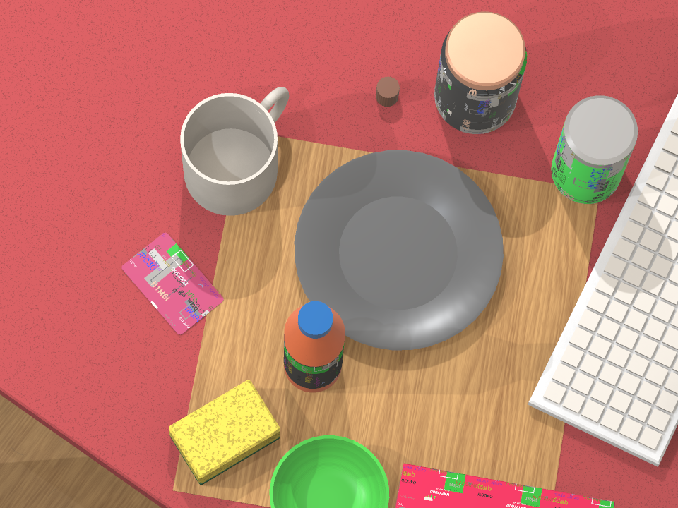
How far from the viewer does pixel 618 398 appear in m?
2.358

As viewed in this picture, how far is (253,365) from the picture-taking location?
2.376 meters

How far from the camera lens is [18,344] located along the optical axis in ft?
7.799

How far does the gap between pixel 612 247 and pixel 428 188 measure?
0.179 meters

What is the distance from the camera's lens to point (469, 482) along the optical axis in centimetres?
227.2

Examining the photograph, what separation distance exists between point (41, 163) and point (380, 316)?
1.145 ft

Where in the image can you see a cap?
(387, 91)

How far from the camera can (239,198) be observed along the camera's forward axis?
237.1 centimetres

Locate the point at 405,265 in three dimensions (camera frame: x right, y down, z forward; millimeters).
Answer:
(62, 11, 2403)

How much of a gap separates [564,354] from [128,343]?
1.306ft

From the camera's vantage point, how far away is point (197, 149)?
243.0 cm

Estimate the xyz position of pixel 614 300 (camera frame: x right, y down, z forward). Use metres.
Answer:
(0.252, 0.043, 2.384)

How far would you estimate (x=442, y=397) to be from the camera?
2.372 meters

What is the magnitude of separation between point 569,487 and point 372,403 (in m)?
0.194

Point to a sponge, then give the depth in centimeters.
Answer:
(224, 432), 232.4 centimeters

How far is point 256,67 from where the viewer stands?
8.072 feet

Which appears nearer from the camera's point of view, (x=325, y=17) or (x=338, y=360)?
(x=338, y=360)
